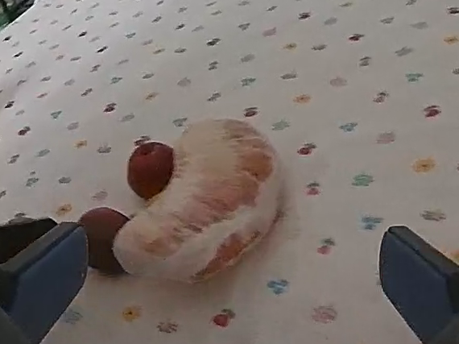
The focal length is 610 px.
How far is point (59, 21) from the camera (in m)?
0.487
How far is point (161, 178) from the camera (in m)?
0.255
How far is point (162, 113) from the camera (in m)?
0.318
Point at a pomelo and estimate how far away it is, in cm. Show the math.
Pixel: (206, 202)
Edge pixels: (167, 185), (258, 242)
Span in the image = √((258 - 167)² + (242 - 185)²) = 107 px
Real span ≈ 3.9 cm
Depth = focal length · real span / span in the image = 610 · 3.9 / 107 = 22.2 cm
